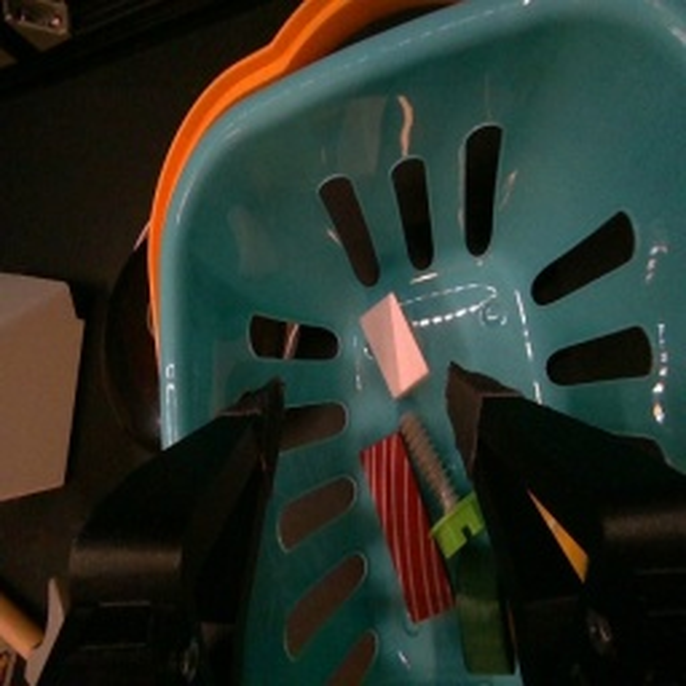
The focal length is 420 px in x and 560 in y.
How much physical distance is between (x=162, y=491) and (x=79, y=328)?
25.5 cm

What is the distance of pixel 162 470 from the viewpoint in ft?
0.29

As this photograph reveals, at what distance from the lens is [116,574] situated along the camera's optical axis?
0.230ft

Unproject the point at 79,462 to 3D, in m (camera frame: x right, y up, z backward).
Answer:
(-0.184, -0.063, -0.288)

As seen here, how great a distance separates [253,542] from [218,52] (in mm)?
257

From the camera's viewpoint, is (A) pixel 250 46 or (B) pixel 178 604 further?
(A) pixel 250 46

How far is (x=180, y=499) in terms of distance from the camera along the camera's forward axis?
79mm

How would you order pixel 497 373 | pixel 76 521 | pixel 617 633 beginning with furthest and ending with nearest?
pixel 76 521 > pixel 497 373 > pixel 617 633

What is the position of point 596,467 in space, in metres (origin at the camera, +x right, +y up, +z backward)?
(0.049, -0.018, -0.081)

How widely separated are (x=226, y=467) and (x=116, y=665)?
33mm

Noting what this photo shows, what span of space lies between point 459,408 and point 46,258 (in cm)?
31.5

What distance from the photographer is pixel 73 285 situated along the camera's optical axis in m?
0.30

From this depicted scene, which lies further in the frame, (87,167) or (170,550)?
(87,167)

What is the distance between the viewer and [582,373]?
202 millimetres

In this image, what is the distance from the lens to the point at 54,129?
314 mm

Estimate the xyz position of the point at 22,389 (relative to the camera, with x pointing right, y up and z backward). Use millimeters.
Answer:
(-198, -23, -256)

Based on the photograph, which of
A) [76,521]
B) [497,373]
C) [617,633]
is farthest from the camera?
[76,521]

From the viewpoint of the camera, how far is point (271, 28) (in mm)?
270

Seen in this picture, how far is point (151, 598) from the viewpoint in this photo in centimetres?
7.0

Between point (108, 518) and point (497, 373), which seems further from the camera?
point (497, 373)

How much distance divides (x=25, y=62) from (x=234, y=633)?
382 millimetres

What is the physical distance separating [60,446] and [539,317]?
0.31 meters

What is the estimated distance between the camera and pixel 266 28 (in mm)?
271
